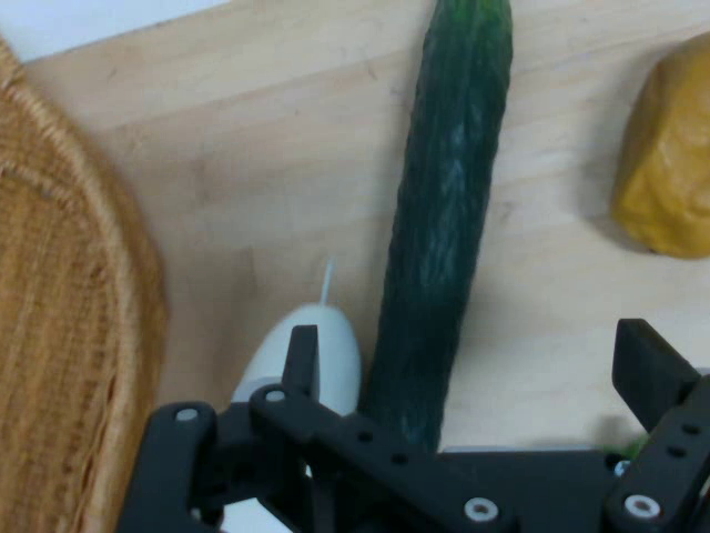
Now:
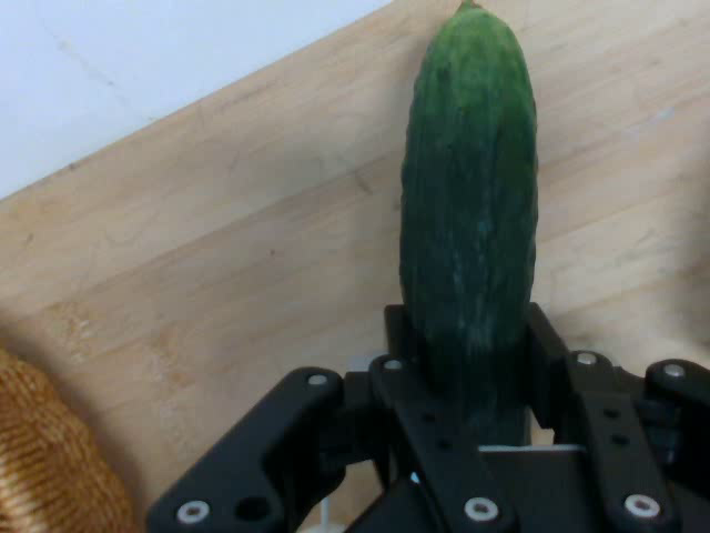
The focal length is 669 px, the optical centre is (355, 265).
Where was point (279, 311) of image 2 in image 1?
[292, 155]
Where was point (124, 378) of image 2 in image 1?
[166, 189]
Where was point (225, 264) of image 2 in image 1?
[259, 115]
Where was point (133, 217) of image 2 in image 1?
[196, 70]
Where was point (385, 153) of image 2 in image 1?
[391, 53]
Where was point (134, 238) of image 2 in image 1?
[194, 86]
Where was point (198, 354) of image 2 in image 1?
[226, 179]
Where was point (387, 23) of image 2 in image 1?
out of view
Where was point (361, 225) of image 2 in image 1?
[364, 102]
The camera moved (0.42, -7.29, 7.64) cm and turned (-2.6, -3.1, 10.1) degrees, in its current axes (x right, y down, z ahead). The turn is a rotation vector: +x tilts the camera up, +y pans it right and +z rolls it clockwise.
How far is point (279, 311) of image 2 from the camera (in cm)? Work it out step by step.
Same point in image 1: (292, 155)
Lens distortion: small
With the camera's turn undone = (292, 155) rotated by (2.6, 3.1, -10.1) degrees = (307, 134)
Shift in y = 134 - 311 = -177 px
Pixels from centre = 134 - 265 = -131 px
Depth = (focal length × move down - pixels from centre × move ahead) / shift = (669 × (-7.29) - (-131) × 7.64) / (-177) = (-4877.01 - (-1000.84)) / (-177) = -3876.17 / (-177) = 21.9 cm
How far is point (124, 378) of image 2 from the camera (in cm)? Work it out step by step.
Same point in image 1: (166, 189)
Lens distortion: small
With the camera's turn undone = (166, 189) rotated by (2.6, 3.1, -10.1) degrees = (191, 190)
Shift in y = 190 - 378 = -188 px
Pixels from centre = 190 - 265 = -75 px
Depth = (focal length × move down - pixels from centre × move ahead) / shift = (669 × (-7.29) - (-75) × 7.64) / (-188) = (-4877.01 - (-573)) / (-188) = -4304.01 / (-188) = 22.9 cm
